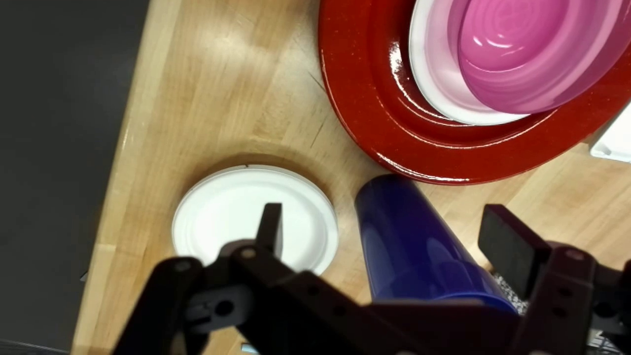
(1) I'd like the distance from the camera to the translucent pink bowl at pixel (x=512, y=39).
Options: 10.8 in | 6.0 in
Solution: 10.8 in
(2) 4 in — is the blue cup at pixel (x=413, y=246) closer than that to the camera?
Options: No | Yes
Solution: No
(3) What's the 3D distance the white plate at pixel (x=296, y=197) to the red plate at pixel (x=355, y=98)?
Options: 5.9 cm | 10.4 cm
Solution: 10.4 cm
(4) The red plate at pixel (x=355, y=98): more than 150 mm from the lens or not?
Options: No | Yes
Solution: Yes
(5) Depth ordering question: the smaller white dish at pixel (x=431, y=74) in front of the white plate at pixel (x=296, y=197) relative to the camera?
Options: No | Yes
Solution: Yes
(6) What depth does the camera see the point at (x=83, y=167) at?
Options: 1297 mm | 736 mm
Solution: 1297 mm
